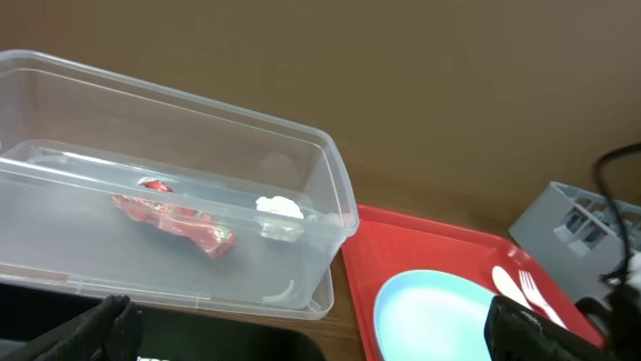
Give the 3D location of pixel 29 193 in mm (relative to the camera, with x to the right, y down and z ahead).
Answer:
(-173, 8, 208)

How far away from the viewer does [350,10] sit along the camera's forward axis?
0.524 metres

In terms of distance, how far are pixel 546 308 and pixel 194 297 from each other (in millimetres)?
396

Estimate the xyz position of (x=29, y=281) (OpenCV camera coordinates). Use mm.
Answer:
(-202, 70, 242)

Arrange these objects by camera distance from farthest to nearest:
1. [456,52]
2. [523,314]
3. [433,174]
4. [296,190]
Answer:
[433,174]
[456,52]
[296,190]
[523,314]

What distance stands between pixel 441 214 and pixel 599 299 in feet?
0.715

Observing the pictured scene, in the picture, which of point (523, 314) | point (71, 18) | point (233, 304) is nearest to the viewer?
point (523, 314)

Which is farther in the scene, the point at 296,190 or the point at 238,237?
the point at 296,190

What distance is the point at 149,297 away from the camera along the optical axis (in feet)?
0.875

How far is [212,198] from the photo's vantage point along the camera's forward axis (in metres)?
0.399

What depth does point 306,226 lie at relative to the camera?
245 millimetres

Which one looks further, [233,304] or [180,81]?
[180,81]

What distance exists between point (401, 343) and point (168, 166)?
30.3cm

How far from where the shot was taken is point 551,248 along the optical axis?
0.513 m

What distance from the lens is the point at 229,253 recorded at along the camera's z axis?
255 millimetres

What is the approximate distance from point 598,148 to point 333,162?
0.620 meters

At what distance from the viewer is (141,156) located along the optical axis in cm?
39.3

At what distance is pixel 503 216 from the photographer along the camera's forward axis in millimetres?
648

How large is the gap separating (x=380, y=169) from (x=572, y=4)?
0.382 meters

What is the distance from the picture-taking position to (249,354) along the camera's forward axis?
9.56 inches

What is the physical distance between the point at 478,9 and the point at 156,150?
495mm

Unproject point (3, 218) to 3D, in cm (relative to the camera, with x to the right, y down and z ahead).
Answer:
(-19.7, 2.4, 21.8)
